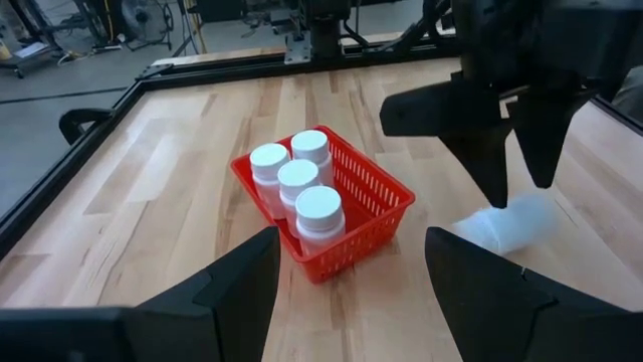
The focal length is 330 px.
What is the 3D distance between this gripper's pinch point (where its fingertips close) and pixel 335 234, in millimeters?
146

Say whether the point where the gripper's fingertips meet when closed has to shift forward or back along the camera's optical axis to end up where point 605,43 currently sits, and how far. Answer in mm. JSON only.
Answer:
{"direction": "forward", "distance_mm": 53}

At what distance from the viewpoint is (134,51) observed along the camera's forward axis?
353.5cm

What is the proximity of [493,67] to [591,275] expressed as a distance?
19.2 centimetres

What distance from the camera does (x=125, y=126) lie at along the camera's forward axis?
0.531 meters

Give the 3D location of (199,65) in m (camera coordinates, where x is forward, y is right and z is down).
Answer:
(0.657, -0.254, -0.240)

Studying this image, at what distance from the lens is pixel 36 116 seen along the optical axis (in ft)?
8.437

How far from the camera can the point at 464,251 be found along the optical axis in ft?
0.276

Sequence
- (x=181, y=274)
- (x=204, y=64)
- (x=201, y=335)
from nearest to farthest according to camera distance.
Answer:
1. (x=201, y=335)
2. (x=181, y=274)
3. (x=204, y=64)

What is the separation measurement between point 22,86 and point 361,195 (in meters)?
4.078

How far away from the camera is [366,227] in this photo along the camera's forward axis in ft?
0.828

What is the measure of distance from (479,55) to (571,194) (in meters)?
0.211

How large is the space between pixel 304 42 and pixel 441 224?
1.710ft

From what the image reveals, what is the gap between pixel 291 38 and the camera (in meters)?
0.704

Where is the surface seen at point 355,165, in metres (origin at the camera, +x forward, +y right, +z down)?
(0.326, 0.031, -0.019)

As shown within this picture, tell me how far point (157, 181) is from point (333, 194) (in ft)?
0.882

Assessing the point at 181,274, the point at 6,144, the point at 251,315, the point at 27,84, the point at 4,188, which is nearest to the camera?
the point at 251,315

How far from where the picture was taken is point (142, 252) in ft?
1.063

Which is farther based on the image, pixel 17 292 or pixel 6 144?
pixel 6 144

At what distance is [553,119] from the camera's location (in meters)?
0.238

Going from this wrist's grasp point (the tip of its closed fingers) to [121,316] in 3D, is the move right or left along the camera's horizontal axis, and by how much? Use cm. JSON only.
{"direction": "left", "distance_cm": 3.2}

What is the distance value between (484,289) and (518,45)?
0.607ft

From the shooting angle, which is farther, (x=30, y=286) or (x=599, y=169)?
(x=599, y=169)

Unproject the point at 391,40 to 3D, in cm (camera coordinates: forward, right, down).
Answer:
(66.2, 13.6, -29.2)

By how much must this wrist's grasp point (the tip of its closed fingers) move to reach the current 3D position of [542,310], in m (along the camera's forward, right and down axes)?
(-0.052, 0.029, 0.003)

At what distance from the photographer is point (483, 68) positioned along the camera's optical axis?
0.211 m

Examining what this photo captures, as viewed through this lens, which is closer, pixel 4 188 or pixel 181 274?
pixel 181 274
